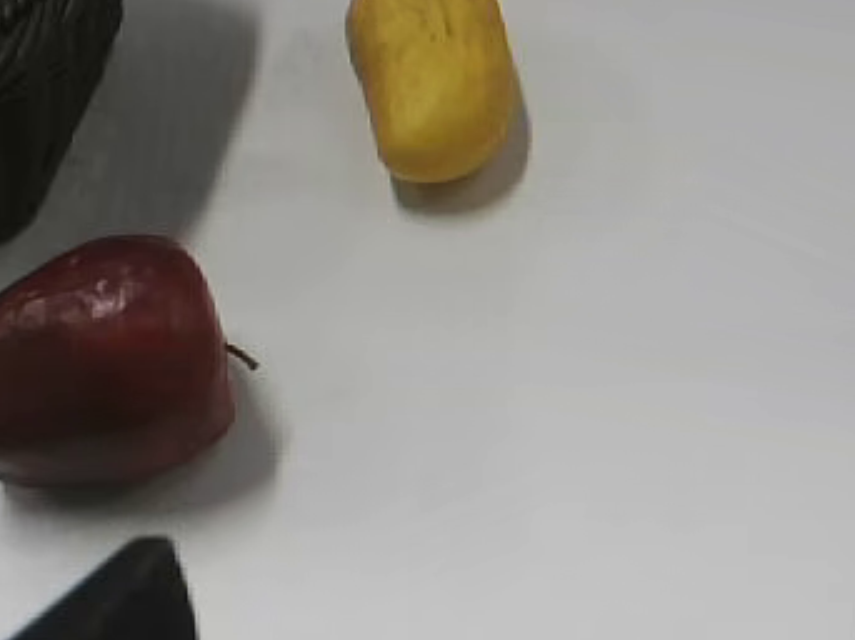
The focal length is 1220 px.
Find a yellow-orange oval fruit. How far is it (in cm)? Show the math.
Location: (428, 61)
Endpoints: (362, 93), (511, 51)
Size in the image = √((511 − 362)² + (93 − 51)²) = 155 px
Physical size ≈ 5.8 cm
Distance from the camera = focal length × physical size ÷ size in the image = 1220 × 5.8 ÷ 155 = 45.7 cm
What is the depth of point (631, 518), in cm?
38.3
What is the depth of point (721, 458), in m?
0.399
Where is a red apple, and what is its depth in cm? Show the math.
Location: (86, 358)
Endpoints: (37, 270), (137, 486)
Size in the image = √((137 − 37)² + (486 − 270)²) = 238 px
Physical size ≈ 6.8 cm
Distance from the camera = focal length × physical size ÷ size in the image = 1220 × 6.8 ÷ 238 = 34.9 cm
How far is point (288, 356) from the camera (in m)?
0.413
